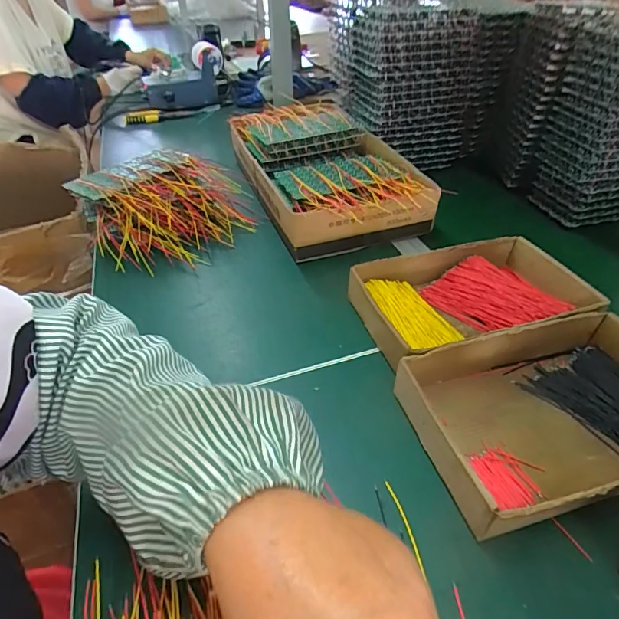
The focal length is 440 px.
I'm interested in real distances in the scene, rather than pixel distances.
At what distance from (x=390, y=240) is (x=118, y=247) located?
374mm

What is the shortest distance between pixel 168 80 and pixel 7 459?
115.9 cm

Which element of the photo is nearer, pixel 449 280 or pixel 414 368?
pixel 414 368

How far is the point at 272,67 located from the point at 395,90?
623 millimetres

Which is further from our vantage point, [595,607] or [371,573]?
[595,607]

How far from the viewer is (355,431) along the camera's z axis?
0.393 m

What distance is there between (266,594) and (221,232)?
553mm

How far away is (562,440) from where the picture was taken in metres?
0.366

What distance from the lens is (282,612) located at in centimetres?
15.2

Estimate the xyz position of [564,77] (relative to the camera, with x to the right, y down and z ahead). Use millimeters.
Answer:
(373, -339, 647)

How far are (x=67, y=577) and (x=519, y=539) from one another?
14.61 inches

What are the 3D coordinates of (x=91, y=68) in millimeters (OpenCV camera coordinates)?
(-730, -807, 1481)

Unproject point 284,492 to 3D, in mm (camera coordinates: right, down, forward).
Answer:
(-11, 78, 188)

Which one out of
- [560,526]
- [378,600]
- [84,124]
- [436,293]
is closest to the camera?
[378,600]

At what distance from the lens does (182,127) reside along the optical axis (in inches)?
43.64

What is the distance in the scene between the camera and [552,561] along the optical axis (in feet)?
0.975

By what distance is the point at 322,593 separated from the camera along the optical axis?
0.153 meters

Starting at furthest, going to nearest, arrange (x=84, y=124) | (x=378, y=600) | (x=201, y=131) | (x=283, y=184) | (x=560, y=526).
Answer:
(x=84, y=124), (x=201, y=131), (x=283, y=184), (x=560, y=526), (x=378, y=600)

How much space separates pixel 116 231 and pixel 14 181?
0.595 m

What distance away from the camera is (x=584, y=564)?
0.296 metres

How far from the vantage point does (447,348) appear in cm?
39.4

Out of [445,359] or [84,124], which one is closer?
[445,359]

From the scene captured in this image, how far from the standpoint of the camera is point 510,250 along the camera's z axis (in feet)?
1.803
